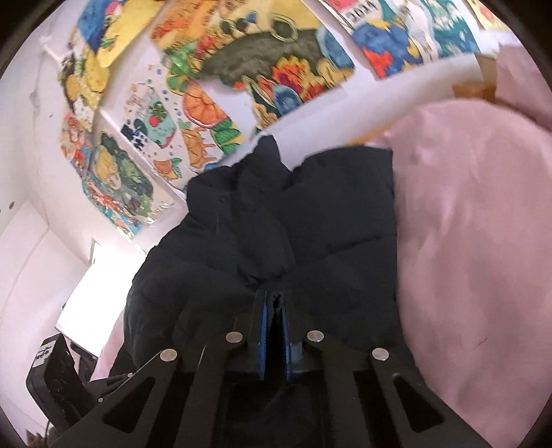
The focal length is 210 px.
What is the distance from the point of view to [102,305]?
136.7 cm

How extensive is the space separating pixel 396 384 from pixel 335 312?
0.353 ft

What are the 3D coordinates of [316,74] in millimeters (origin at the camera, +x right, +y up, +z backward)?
(75, 283, -276)

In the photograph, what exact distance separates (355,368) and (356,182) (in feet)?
0.64

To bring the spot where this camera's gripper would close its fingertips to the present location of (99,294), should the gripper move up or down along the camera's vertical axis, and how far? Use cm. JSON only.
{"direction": "down", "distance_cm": 46.0}

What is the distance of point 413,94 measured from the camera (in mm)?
243

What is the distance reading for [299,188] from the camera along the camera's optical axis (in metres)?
0.26

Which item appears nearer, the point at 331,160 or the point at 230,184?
the point at 331,160

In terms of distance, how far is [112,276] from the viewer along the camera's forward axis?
1.31 meters

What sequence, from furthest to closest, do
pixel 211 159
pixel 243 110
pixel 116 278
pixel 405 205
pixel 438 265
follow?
pixel 116 278 > pixel 211 159 > pixel 243 110 > pixel 405 205 > pixel 438 265

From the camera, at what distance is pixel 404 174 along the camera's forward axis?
0.19m

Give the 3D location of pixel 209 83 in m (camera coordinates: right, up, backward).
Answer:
(-0.124, 0.302, -0.315)

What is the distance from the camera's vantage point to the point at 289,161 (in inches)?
16.75

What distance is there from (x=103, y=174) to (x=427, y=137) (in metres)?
0.89

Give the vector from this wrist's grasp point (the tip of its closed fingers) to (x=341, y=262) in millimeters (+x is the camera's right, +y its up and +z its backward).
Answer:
(59, 16, -49)

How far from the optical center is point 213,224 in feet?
1.23

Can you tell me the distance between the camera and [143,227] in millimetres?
749

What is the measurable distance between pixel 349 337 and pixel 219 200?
0.33 m

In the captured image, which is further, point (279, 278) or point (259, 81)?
point (259, 81)

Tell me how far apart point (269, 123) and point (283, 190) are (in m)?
0.18

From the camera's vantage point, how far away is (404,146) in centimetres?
20.4

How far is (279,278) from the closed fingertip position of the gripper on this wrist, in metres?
0.09

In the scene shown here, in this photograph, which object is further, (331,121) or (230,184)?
(230,184)

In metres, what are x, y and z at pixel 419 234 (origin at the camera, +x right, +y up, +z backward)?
(0.127, 0.004, -0.151)

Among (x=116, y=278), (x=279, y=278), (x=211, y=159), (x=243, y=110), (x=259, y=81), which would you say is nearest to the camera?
(x=279, y=278)

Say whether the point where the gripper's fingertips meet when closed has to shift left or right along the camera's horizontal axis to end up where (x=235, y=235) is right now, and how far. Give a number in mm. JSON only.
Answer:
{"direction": "left", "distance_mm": 58}
